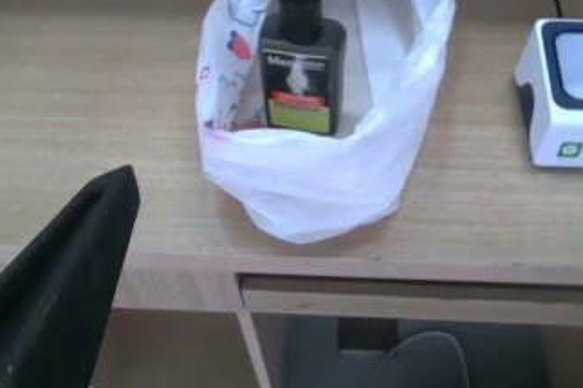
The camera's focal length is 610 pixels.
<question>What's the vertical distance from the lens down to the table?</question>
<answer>395 millimeters</answer>
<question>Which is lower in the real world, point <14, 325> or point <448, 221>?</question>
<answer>Point <448, 221></answer>
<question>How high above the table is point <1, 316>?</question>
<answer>312 millimeters</answer>
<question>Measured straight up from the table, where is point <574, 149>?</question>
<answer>27 millimeters</answer>
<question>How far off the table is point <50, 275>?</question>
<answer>309 millimeters</answer>
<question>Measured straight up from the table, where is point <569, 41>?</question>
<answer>64 millimeters</answer>
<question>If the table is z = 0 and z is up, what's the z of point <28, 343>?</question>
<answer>315 millimeters</answer>
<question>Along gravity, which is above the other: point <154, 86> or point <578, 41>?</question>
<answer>Point <578, 41></answer>
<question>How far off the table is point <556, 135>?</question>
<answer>39 millimeters</answer>
